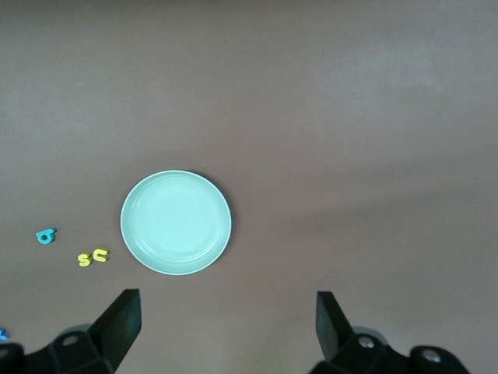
tcp to the round pale mint-green plate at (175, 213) along the approach axis, how far
Reply in plain English.
=> The axial distance from the jaws to the round pale mint-green plate is 40.0 cm.
